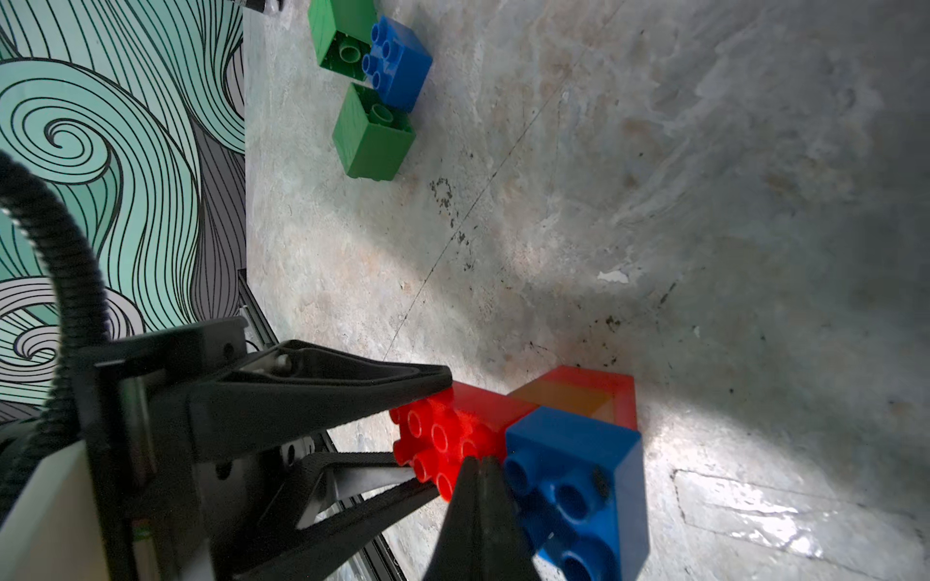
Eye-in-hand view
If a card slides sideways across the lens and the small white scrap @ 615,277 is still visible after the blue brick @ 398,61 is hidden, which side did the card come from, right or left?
left

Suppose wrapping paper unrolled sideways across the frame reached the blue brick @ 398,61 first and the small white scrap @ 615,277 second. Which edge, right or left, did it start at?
left

